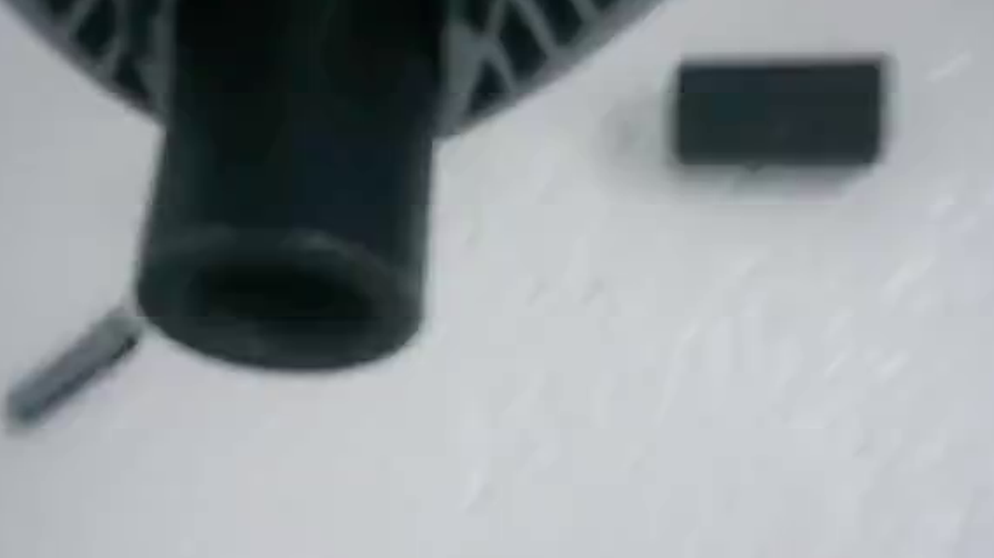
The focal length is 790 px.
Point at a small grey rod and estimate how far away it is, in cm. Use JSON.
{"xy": [70, 369], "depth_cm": 25.4}
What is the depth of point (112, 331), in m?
0.255
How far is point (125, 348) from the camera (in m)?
0.257
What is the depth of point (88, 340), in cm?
25.5
